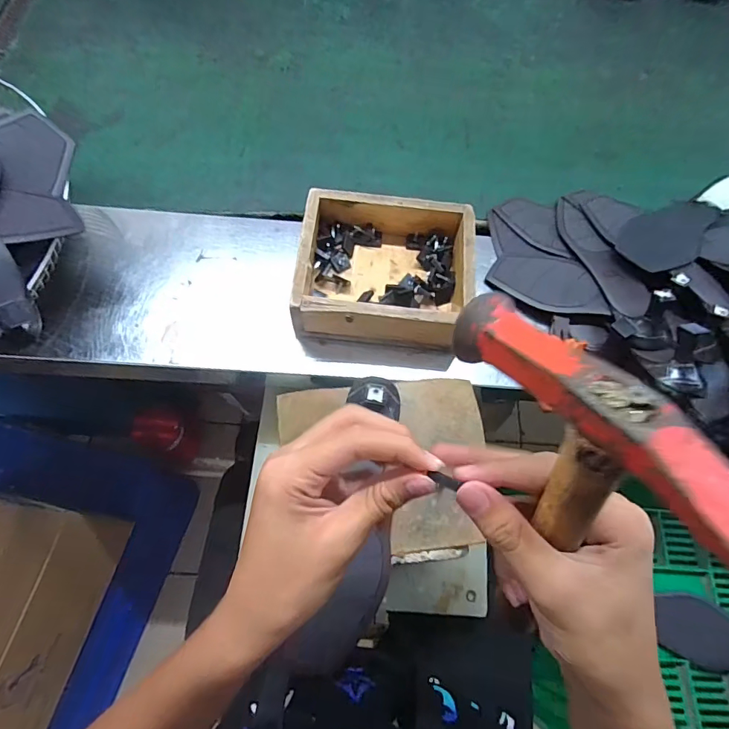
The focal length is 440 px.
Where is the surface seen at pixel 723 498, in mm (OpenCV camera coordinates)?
(107, 40, 133)

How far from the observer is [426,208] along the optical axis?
1.547 ft

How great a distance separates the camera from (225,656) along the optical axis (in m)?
0.22

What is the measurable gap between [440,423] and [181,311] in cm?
29.9

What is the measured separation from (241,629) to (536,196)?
0.58 meters

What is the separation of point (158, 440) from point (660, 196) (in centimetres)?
104.4

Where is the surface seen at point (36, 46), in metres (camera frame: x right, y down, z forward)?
(-0.507, -0.491, 0.685)

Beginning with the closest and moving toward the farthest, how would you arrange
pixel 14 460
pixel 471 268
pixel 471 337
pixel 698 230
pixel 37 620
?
pixel 471 337
pixel 471 268
pixel 698 230
pixel 37 620
pixel 14 460

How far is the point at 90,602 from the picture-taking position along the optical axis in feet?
2.45

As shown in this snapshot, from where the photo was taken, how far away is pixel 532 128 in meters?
0.63

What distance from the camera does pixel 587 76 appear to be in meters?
0.68

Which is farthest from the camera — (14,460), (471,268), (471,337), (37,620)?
(14,460)

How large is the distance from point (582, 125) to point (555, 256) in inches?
10.78

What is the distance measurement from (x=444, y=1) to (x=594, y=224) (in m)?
0.49

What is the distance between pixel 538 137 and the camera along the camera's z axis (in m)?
0.63

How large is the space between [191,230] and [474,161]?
0.38m

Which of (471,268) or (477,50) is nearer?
(471,268)

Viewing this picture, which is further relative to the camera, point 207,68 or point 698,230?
point 207,68

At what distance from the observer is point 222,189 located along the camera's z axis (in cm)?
58.4

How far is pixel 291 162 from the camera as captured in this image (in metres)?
0.60

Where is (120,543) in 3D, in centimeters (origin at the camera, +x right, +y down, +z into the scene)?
(-43.4, 31.8, 79.0)

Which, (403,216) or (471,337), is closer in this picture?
(471,337)

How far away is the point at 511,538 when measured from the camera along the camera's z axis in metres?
0.21
